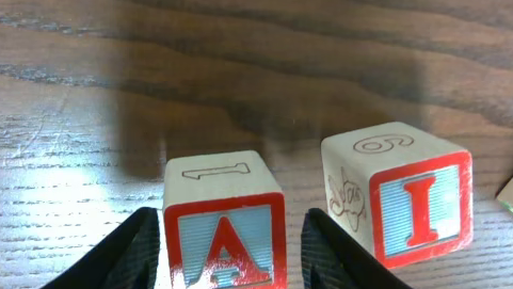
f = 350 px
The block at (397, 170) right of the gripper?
Yes.

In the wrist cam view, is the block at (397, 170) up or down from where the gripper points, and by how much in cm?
up by 1.8

